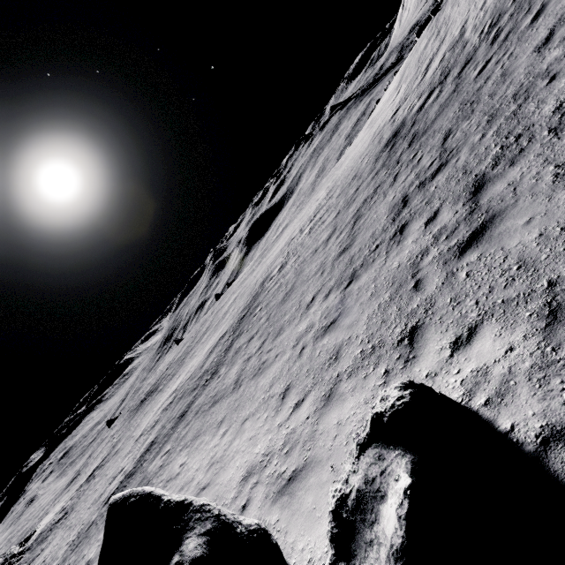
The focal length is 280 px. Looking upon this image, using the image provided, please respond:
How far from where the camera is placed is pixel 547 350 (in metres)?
3.20

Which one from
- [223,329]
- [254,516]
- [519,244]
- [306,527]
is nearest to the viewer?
[306,527]

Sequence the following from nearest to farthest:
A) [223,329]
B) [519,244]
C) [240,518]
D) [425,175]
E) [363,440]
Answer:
[240,518]
[363,440]
[519,244]
[425,175]
[223,329]

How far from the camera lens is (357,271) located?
9.17 meters

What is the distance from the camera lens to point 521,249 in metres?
4.52

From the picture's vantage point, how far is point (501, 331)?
153 inches

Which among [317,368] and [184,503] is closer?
[184,503]

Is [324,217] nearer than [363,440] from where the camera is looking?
No

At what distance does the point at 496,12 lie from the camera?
38.6 ft

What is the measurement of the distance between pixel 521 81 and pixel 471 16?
36.2 ft

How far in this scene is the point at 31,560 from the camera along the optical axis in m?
25.0

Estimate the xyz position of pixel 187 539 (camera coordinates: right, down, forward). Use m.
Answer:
(-0.89, 2.43, 2.66)

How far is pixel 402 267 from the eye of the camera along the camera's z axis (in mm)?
7074

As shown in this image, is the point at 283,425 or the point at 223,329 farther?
the point at 223,329

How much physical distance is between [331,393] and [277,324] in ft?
21.5

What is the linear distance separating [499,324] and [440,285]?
161cm

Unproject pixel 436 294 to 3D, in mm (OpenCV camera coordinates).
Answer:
(2997, 232, 5496)

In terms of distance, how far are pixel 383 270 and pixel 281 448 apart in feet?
16.8

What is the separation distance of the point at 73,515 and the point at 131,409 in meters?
18.8

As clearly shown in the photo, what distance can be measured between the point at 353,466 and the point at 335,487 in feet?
1.06

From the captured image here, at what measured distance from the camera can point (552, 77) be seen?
659 centimetres

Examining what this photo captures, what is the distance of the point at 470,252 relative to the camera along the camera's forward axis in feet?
17.8

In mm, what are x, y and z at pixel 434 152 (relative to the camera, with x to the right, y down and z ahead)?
(5180, -4429, 9609)
